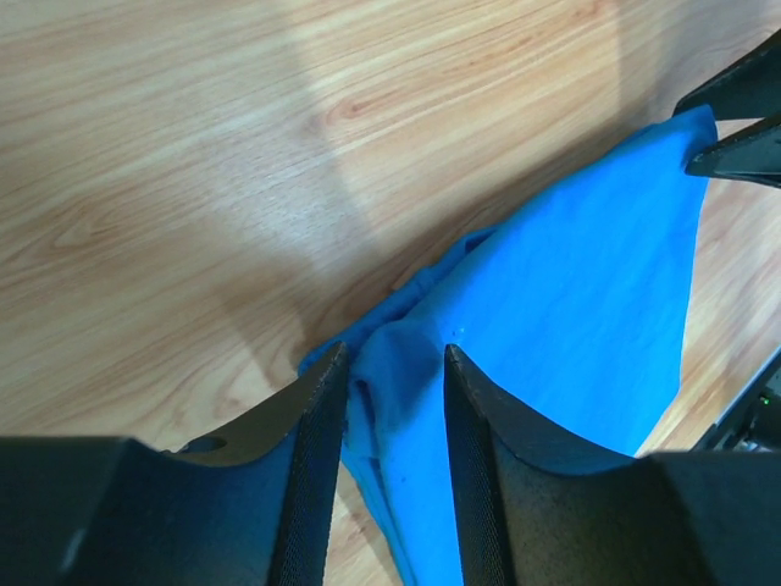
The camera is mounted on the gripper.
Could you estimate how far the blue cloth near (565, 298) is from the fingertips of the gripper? 108 millimetres in a straight line.
